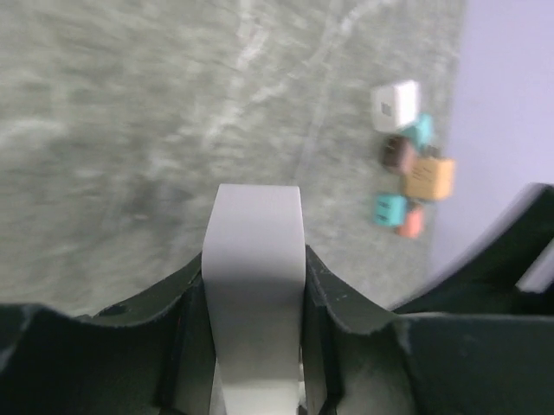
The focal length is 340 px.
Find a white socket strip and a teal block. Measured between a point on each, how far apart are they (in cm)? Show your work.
White socket strip: pixel (254, 245), depth ~ 10.5 cm
Teal block: pixel (391, 207), depth ~ 44.9 cm
Difference in the image plane ~ 16.1 cm
Depth difference = 44.9 - 10.5 = 34.4 cm
Straight-line distance = sqrt(difference in the image plane**2 + depth difference**2) = sqrt(16.1**2 + 34.4**2) = 38.0 cm
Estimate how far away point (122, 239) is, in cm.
21.4
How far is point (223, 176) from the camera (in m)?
0.264
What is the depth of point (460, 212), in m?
0.648
